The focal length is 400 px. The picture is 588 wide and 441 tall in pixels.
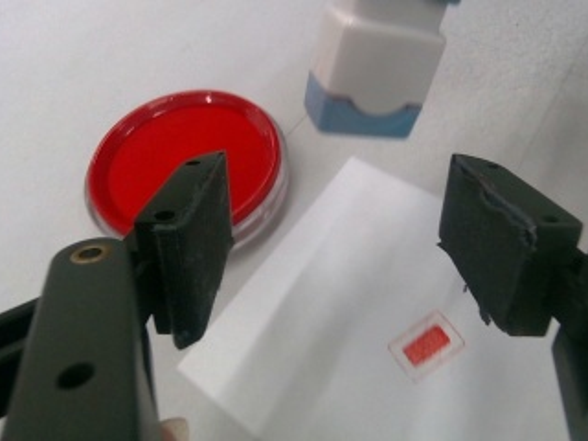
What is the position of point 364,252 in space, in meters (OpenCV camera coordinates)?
(0.026, 0.012, 0.147)

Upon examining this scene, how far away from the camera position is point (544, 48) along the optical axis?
0.651 ft

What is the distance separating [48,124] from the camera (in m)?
0.198

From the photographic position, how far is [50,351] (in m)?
0.055

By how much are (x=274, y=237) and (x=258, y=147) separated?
3.7 cm

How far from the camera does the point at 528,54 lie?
0.197 m

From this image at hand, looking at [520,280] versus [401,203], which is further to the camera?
[401,203]

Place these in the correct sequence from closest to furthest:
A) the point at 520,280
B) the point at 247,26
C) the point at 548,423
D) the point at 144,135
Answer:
1. the point at 520,280
2. the point at 548,423
3. the point at 144,135
4. the point at 247,26

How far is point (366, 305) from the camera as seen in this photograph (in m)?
0.136

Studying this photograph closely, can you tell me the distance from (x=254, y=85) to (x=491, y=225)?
147 millimetres

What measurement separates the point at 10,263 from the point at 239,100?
0.111 m

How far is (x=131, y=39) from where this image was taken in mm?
230

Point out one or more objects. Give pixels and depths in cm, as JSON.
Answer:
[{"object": "stamp", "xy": [375, 68], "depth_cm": 8.5}]

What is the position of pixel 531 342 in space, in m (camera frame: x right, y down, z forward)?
(0.077, 0.039, 0.124)

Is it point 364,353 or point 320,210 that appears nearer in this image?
point 364,353

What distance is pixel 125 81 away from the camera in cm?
21.1

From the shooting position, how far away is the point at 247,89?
19.9cm

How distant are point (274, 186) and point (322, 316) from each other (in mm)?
52
